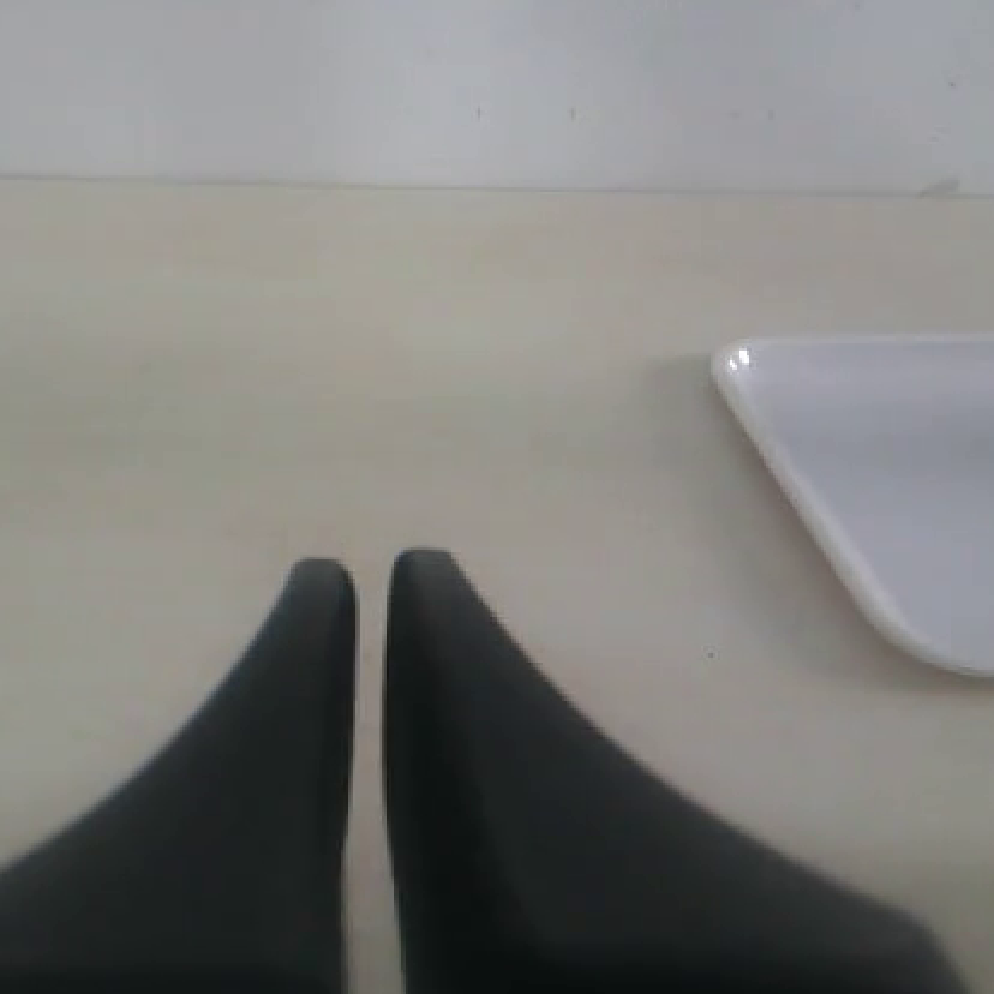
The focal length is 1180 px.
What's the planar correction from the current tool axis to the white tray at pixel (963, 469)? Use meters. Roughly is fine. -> 0.22 meters right, then 0.12 meters down
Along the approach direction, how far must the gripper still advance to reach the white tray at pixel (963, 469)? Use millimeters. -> 312 millimeters
